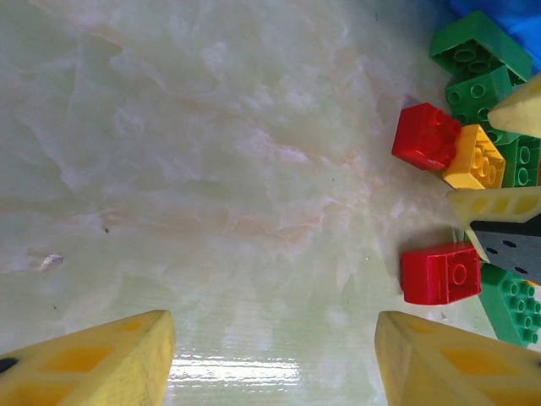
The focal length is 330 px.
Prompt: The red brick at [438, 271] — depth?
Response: 20.4 cm

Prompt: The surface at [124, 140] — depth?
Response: 14.2 cm

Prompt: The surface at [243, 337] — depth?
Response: 16.7 cm

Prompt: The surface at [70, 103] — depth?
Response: 13.3 cm

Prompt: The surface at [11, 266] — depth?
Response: 12.5 cm

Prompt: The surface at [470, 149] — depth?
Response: 19.8 cm

